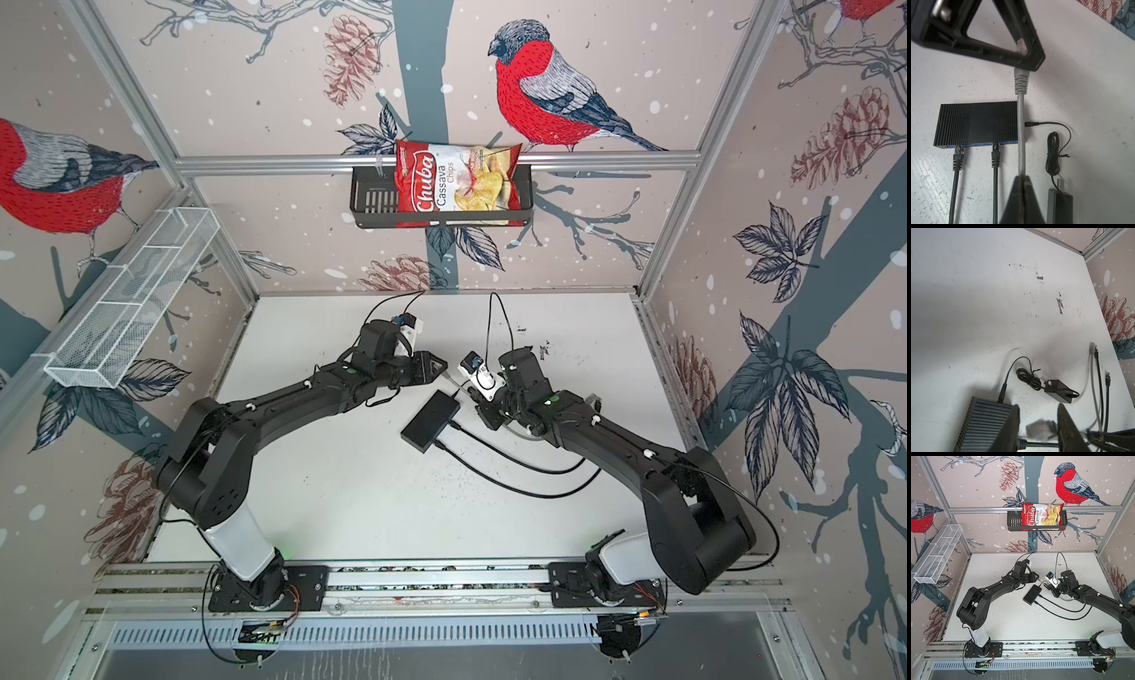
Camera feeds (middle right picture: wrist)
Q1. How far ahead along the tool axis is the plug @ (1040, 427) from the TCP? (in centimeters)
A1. 8.0 centimeters.

